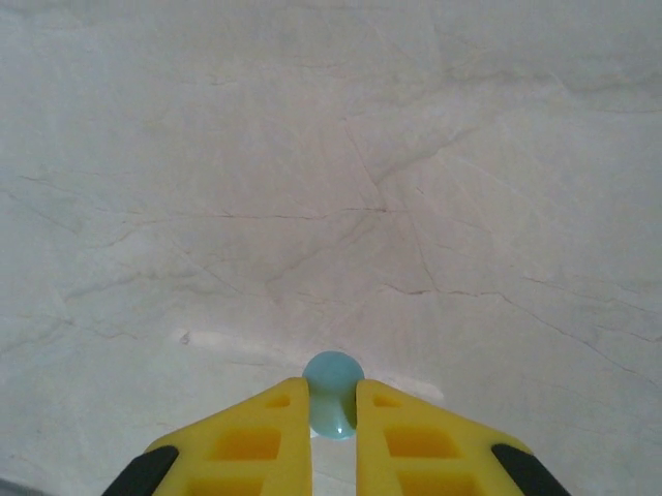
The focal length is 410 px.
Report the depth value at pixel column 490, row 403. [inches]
9.9 inches
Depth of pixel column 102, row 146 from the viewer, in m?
0.263 metres
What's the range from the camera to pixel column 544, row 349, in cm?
24.0 centimetres
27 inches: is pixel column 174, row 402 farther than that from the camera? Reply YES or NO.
NO
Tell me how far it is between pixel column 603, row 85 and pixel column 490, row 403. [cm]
19.1 centimetres
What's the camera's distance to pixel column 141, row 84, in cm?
25.2 centimetres
